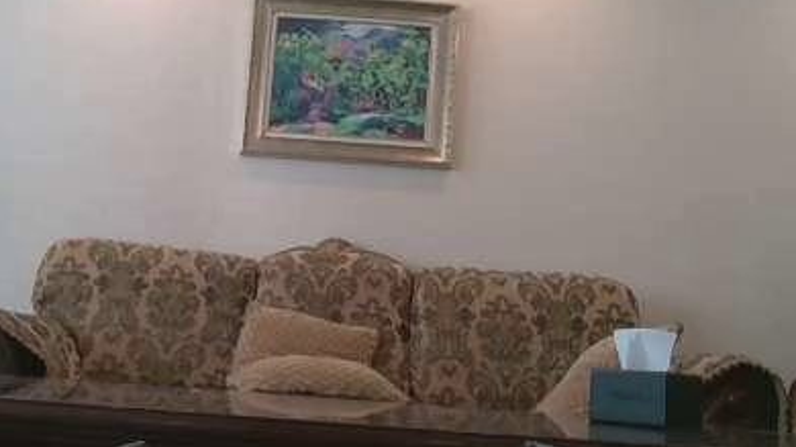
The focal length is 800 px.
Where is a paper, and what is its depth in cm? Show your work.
Position in the image: (645, 350)
Edge pixels: (617, 350), (674, 350)
Apparent size = 674 - 617 = 57 px
Actual size ~ 8.2 cm
Distance from the camera = focal length * actual size / apparent size = 800 * 8.2 / 57 = 115.1 cm
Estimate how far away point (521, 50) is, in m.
3.07
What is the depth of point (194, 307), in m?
2.64
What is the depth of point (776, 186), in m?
2.99
